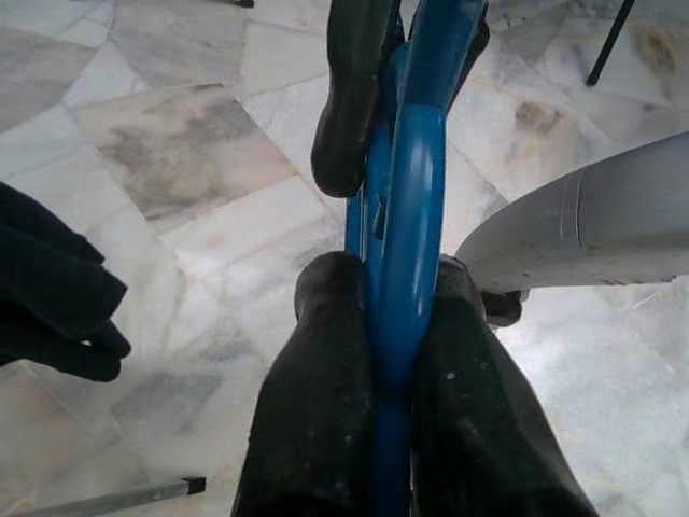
Question: Could you estimate how much farther pixel (227, 289) is from the camera than pixel (439, 136) in inches?
Answer: 29.8 in.

Question: Could you estimate how much farther pixel (649, 175) is from the camera than pixel (408, 82) in inches?
Answer: 7.4 in.

Question: Could you estimate how much farther pixel (83, 483) is from the camera than pixel (642, 212) in inches?
Answer: 17.6 in.

Question: Need depth of pixel (417, 220) from the camera. Report lengths in inches.
Answer: Its depth is about 2.6 in.

Question: What's the as-the-crow-flies distance from pixel (439, 136) to pixel (83, 483) in inches?
Answer: About 34.2 in.

